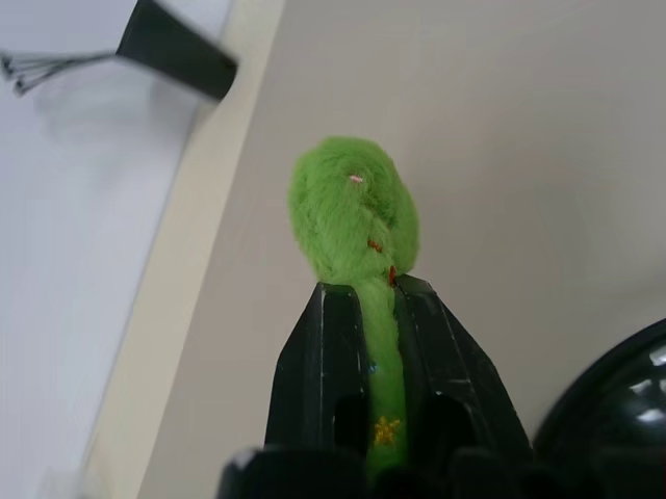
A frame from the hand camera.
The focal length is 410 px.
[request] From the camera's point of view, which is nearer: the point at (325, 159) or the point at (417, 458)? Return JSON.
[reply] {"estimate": "point at (417, 458)"}
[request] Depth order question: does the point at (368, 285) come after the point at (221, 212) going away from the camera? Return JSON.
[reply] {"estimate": false}
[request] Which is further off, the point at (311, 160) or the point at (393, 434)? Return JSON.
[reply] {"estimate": "point at (311, 160)"}
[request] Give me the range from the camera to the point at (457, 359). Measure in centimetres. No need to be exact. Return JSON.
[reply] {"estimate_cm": 7}
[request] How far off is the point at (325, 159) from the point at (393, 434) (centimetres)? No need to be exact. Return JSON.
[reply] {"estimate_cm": 6}
